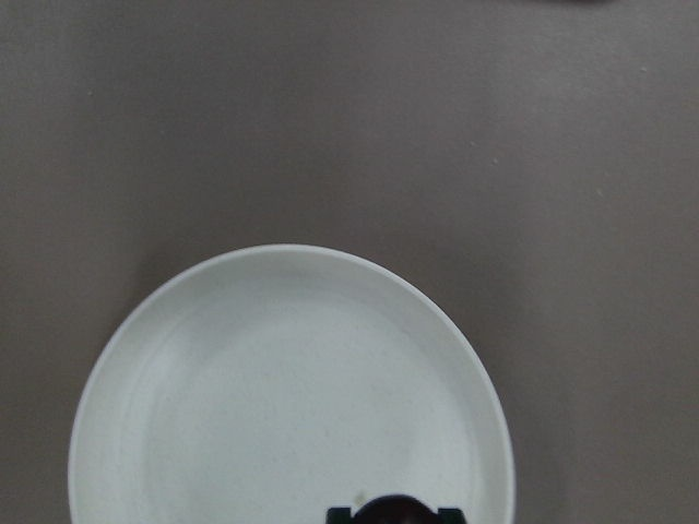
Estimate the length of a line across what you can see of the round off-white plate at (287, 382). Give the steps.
Physical size ≈ 18.6 cm
Edge pixels: (87, 384), (490, 384)
Apparent size = 490 - 87 = 403 px
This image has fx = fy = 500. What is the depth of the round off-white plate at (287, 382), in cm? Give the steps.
Distance = focal length × physical size / apparent size = 500 × 18.6 / 403 = 23.1 cm
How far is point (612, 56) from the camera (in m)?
0.26
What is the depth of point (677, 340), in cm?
24.3
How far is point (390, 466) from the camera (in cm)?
24.2
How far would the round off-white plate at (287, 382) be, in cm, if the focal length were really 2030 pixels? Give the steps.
Distance = focal length × physical size / apparent size = 2030 × 18.6 / 403 = 93.7 cm
